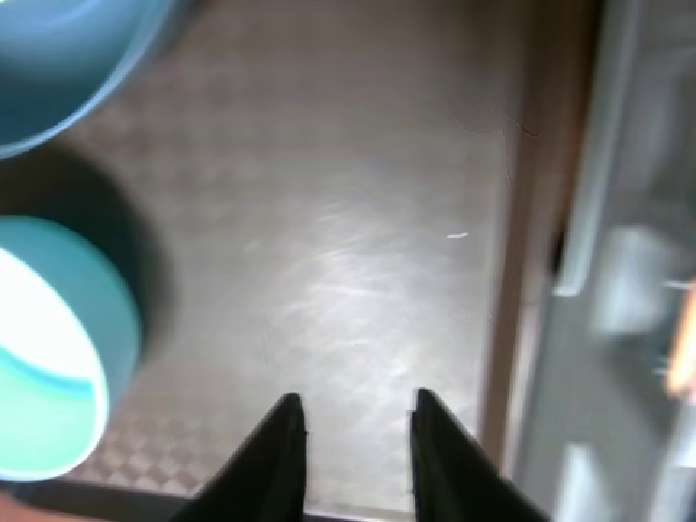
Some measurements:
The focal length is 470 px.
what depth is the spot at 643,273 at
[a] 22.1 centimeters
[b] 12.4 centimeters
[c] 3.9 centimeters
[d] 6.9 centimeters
b
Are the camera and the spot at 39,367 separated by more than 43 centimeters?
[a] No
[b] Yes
a
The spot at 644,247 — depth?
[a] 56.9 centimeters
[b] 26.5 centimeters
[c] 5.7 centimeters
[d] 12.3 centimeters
d
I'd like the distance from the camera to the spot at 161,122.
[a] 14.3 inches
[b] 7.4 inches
b
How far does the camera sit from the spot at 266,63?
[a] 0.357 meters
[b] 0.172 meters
b
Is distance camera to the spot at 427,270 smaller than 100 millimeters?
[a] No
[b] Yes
a
